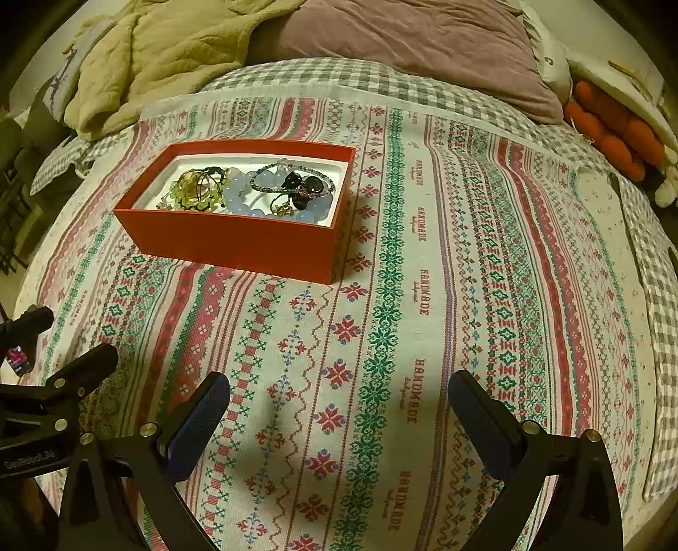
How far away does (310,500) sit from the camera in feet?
0.373

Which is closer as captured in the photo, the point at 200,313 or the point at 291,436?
the point at 291,436

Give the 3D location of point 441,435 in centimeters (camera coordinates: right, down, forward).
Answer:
(6.2, 8.4, 13.5)

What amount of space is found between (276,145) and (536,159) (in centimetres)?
36.7

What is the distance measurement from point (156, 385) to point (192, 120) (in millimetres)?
385

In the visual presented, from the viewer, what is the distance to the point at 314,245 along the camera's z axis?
14.7 centimetres

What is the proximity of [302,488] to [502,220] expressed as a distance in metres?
0.280

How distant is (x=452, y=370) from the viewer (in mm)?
152

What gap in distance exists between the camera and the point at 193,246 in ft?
0.539

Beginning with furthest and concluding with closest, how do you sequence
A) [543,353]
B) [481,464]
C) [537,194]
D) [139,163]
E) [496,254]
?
1. [139,163]
2. [537,194]
3. [496,254]
4. [543,353]
5. [481,464]

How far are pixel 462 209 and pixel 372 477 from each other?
9.09 inches

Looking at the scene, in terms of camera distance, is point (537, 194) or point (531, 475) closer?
point (531, 475)

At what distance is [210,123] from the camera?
0.955 feet

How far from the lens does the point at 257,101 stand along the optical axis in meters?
0.283

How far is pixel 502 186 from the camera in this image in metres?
0.243

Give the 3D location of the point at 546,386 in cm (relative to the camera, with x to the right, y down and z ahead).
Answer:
(15.6, 6.7, 14.4)

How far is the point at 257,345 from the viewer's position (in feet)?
0.522
